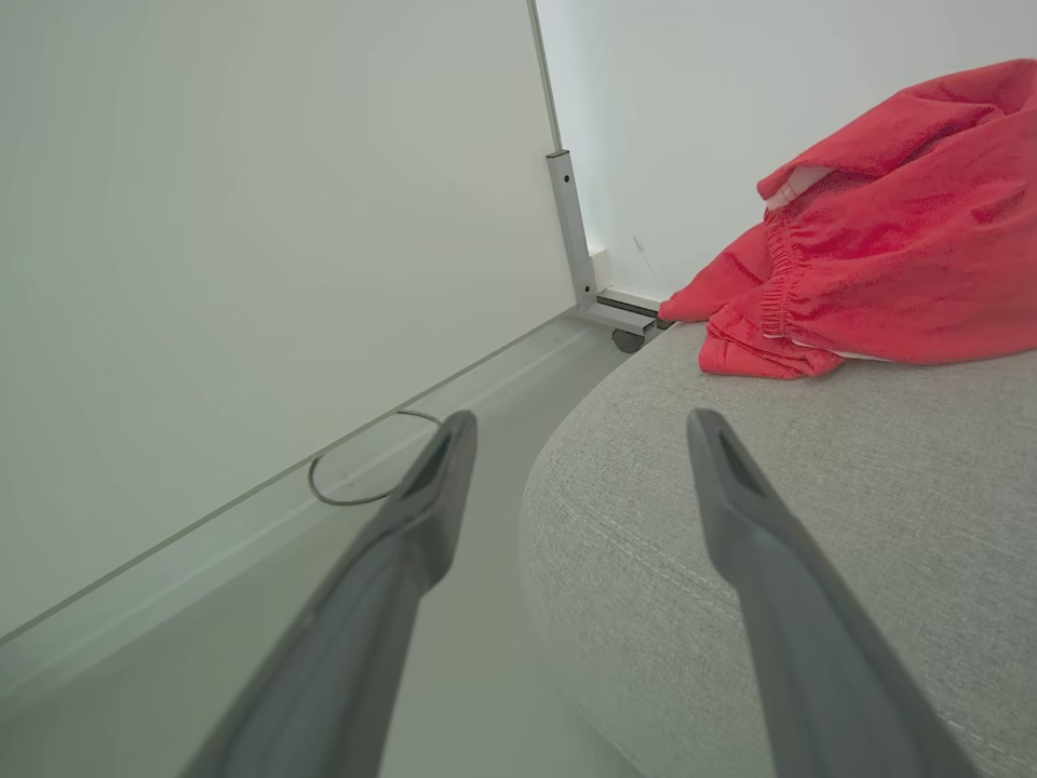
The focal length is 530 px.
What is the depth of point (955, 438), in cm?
25.7
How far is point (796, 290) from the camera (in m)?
0.298
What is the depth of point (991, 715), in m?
0.187
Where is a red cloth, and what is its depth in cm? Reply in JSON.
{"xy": [893, 268], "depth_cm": 27.3}
